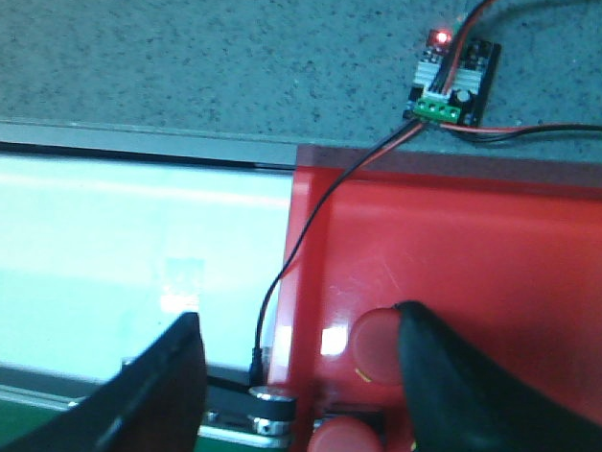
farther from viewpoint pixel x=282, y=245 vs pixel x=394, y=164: pixel x=282, y=245
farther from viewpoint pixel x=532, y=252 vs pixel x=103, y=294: pixel x=103, y=294
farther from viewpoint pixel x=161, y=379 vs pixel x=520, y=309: pixel x=520, y=309
